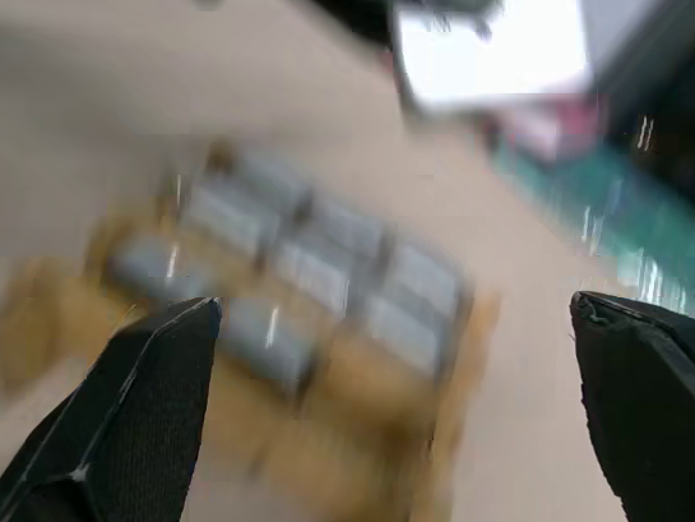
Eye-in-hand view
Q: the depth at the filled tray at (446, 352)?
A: The filled tray at (446, 352) sits about 23.1 centimeters away.
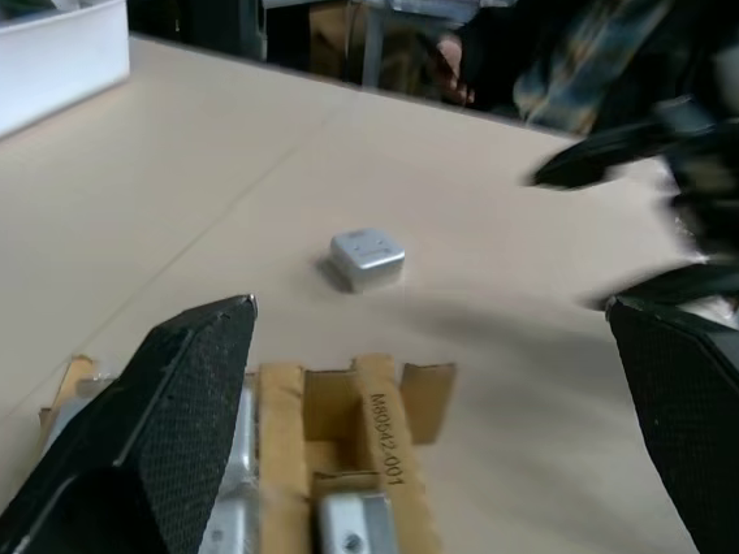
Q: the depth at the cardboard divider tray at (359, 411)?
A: The cardboard divider tray at (359, 411) sits about 22.0 centimeters away.
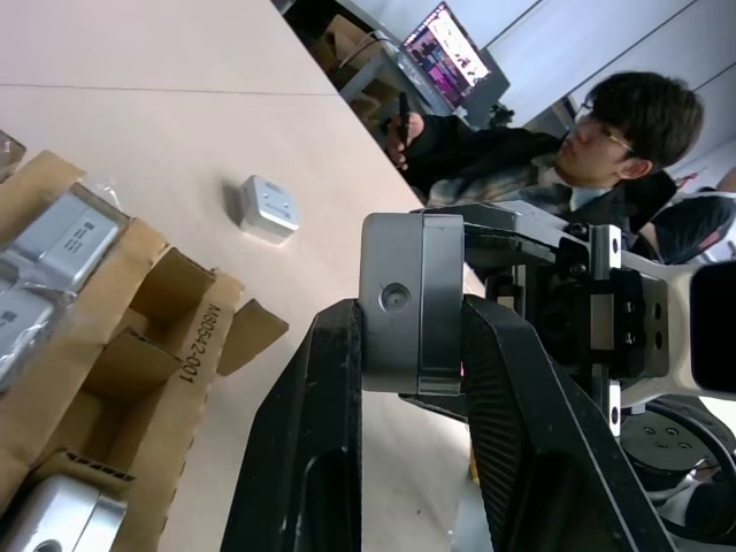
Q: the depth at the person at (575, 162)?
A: The person at (575, 162) sits about 94.0 centimeters away.
